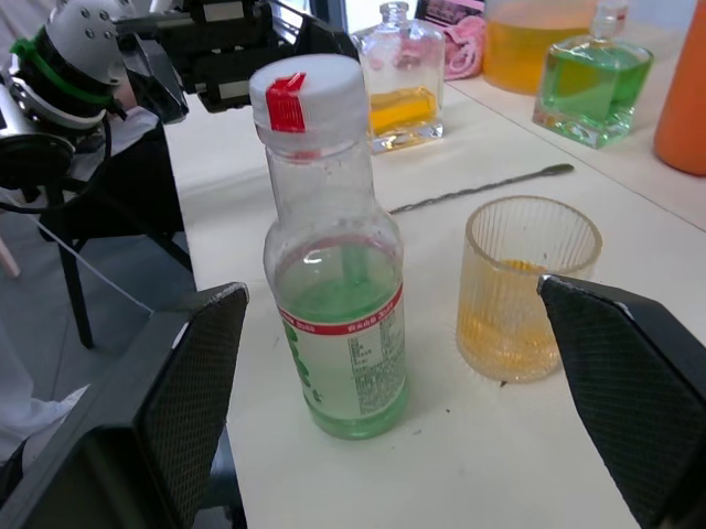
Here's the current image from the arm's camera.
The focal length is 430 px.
The white cap at column 320, row 110 is roughly 3.7 centimeters across.
Of the yellow liquid at column 398, row 110 and the white cap at column 320, row 110, the one nearer the lens is the white cap.
